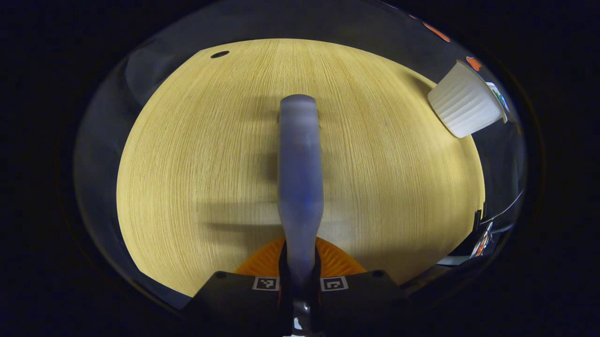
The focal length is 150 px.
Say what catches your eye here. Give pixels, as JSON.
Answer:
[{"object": "white ribbed garbage bin", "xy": [463, 103]}, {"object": "broom", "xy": [300, 177]}, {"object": "desk", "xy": [196, 154]}]

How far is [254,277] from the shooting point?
6.3cm

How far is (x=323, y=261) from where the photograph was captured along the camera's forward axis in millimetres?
86

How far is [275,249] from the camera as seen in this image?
0.328ft

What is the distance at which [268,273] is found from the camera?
0.239 feet

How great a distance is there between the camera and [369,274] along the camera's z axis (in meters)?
0.06
